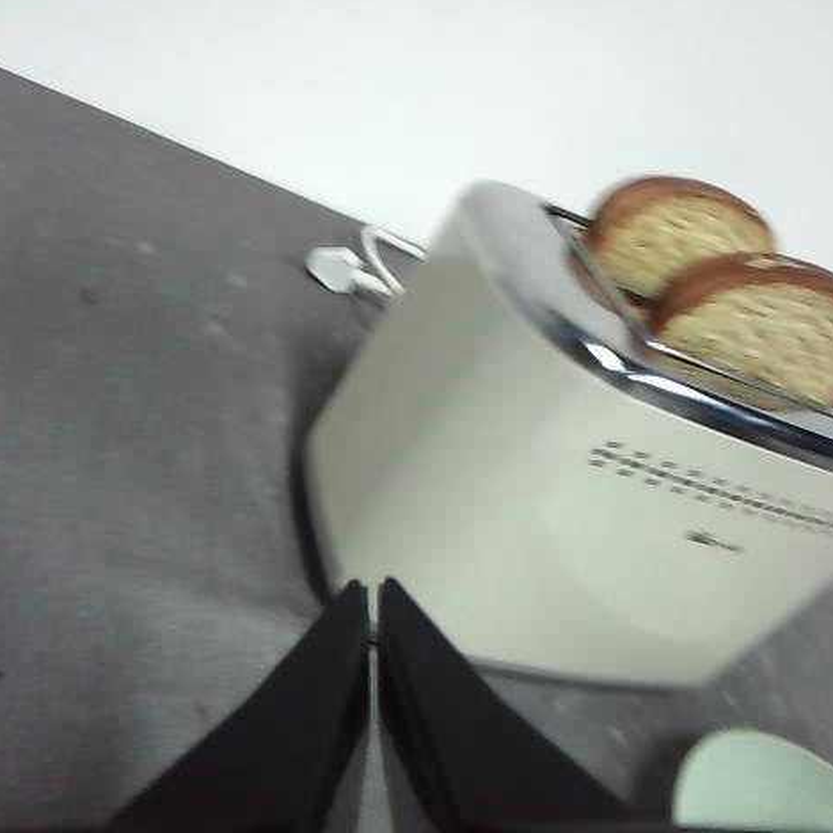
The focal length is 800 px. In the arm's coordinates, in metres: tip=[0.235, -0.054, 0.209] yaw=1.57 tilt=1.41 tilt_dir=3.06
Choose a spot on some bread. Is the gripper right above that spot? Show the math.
Bread: pixel (768, 320)
Where the gripper would land: below the picture
Gap right in the picture ≈ 0.155 m
Gap up in the picture ≈ 0.196 m
Picture right, in the arm's axes = (cos(yaw), sin(yaw)) = (cos(1.57), sin(1.57)) = (0.001, 1.000)
Picture up, in the arm's axes = (-sin(yaw), cos(yaw)) = (-1.000, 0.001)
Move = gap right × picture right + gap up × picture up = 0.155 × (0.001, 1.000) + 0.196 × (-1.000, 0.001) = (-0.196, 0.155) m
New position = tip + move = (0.235, -0.054) + (-0.196, 0.155) = (0.039, 0.101) m
Length of the move = √((-0.196)² + 0.155²) = 0.250 m
Lined up (within 0.02 m)? 0.250 ≥ 0.02, so no
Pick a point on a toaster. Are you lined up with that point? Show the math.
Toaster: pixel (539, 496)
Where the gripper would land: below the picture
Gap right in the picture ≈ 0.097 m
Gap up in the picture ≈ 0.155 m
Picture right, in the arm's axes = (cos(yaw), sin(yaw)) = (cos(1.57), sin(1.57)) = (0.001, 1.000)
Picture up, in the arm's axes = (-sin(yaw), cos(yaw)) = (-1.000, 0.001)
Move = gap right × picture right + gap up × picture up = 0.097 × (0.001, 1.000) + 0.155 × (-1.000, 0.001) = (-0.155, 0.097) m
New position = tip + move = (0.235, -0.054) + (-0.155, 0.097) = (0.080, 0.043) m
Length of the move = √((-0.155)² + 0.097²) = 0.183 m
Lined up (within 0.02 m)? 0.183 ≥ 0.02, so no
